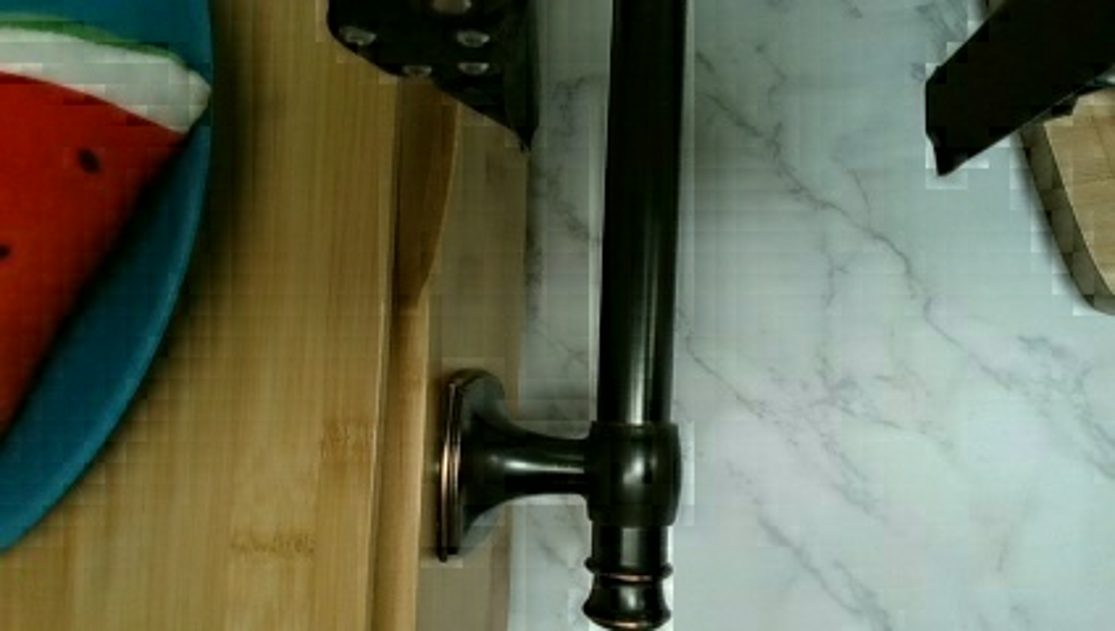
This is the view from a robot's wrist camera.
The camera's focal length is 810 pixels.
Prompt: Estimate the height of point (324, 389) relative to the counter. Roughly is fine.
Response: 132 mm

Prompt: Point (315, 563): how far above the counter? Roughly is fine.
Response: 132 mm

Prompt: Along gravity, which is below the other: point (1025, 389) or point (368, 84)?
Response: point (1025, 389)

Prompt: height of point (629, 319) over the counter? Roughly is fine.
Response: 90 mm

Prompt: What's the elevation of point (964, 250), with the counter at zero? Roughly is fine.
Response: 0 mm

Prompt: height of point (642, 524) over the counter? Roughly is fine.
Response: 91 mm

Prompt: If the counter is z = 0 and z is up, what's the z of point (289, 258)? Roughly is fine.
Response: 133 mm

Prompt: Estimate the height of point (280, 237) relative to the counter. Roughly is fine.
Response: 133 mm

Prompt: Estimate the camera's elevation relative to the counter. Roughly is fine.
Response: 316 mm

